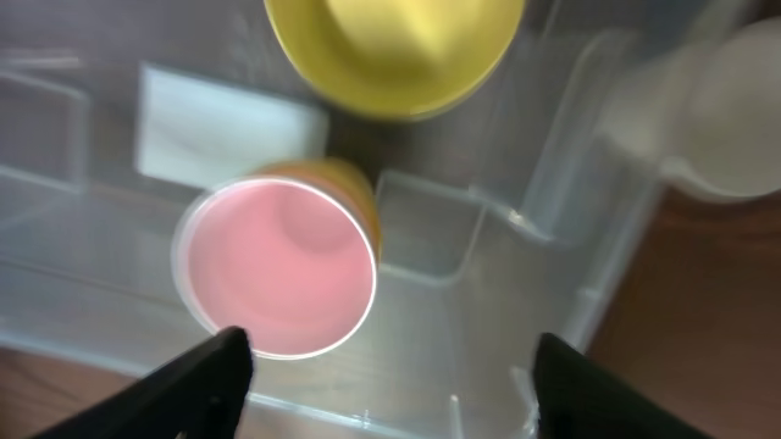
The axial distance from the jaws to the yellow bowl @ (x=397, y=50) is 6 inches.
